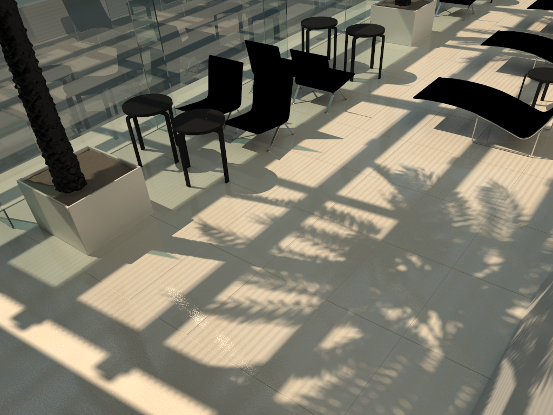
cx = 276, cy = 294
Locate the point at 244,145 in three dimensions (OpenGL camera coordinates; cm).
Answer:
(-47, 224, -705)

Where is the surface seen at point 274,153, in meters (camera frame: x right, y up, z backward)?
(-0.04, 2.05, -6.82)

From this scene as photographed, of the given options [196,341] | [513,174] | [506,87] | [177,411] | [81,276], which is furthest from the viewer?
[506,87]

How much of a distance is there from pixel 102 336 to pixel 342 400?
2.32 metres

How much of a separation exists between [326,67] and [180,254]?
4063 millimetres

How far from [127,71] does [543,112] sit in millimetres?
6007

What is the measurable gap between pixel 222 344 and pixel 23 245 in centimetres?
294

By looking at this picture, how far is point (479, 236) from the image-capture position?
17.2 feet

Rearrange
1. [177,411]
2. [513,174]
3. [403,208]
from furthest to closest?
1. [513,174]
2. [403,208]
3. [177,411]

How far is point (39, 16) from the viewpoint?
5517mm

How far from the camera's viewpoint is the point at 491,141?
677cm

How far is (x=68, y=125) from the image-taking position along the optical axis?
20.8ft

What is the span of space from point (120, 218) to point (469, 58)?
24.9ft

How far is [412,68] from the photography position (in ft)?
29.1

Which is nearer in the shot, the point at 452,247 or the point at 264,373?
the point at 264,373

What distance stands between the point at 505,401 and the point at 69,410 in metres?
3.30

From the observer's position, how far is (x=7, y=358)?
170 inches

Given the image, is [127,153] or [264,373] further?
[127,153]

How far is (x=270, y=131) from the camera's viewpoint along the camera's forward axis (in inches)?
289

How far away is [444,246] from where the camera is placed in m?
5.17

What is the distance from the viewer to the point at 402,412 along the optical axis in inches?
147

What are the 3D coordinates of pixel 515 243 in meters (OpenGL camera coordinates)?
(2.61, 0.56, -5.13)

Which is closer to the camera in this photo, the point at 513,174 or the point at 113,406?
the point at 113,406
